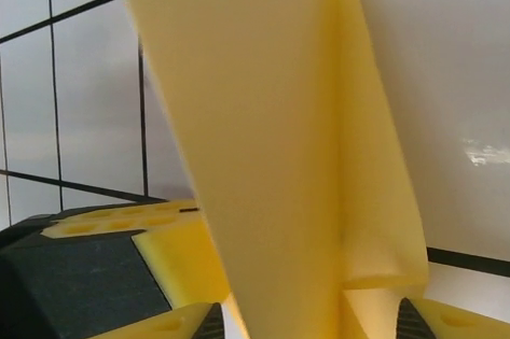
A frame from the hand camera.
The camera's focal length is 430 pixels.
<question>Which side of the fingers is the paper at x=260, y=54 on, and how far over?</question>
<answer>1.2 cm to the left</answer>
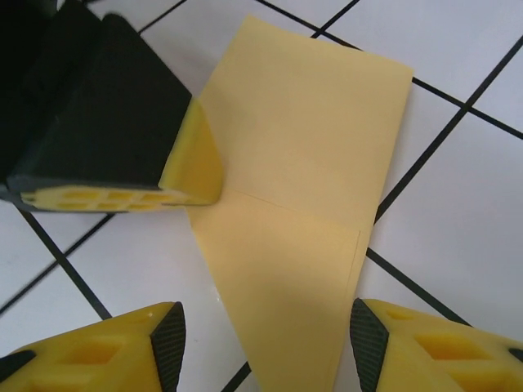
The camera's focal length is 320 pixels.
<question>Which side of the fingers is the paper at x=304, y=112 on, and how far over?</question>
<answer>2.1 cm to the right</answer>
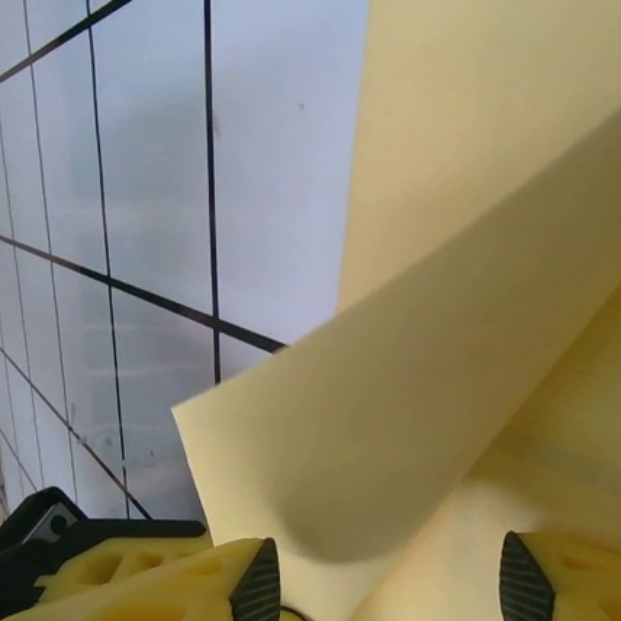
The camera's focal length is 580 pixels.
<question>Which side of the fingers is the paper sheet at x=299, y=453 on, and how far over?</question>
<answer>1.6 cm to the left</answer>
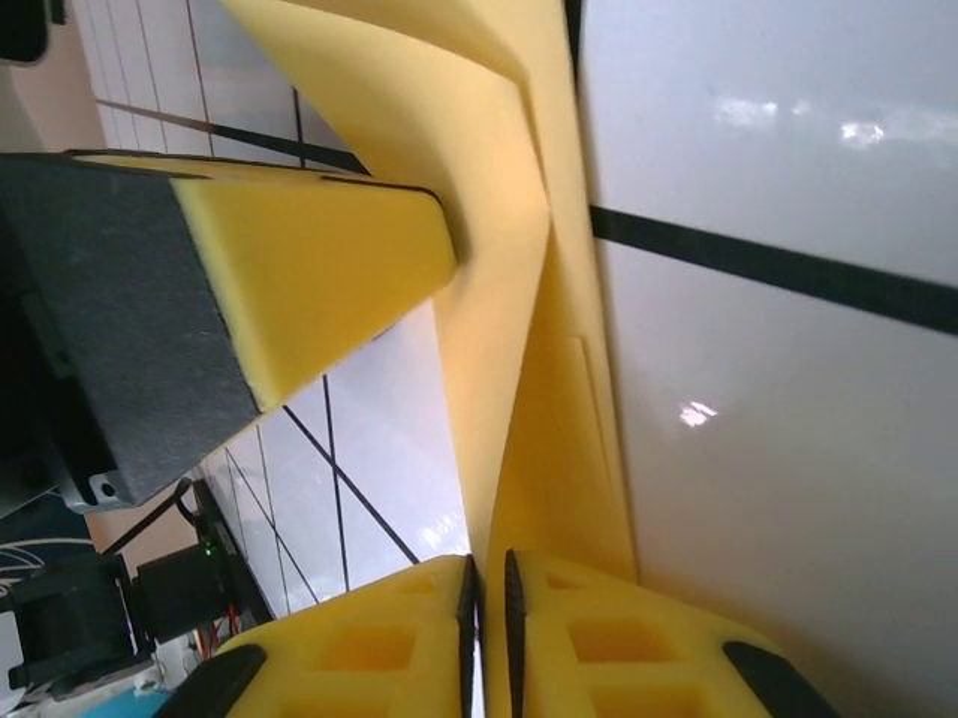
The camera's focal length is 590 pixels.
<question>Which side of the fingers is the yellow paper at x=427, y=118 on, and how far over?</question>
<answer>1.0 cm to the left</answer>
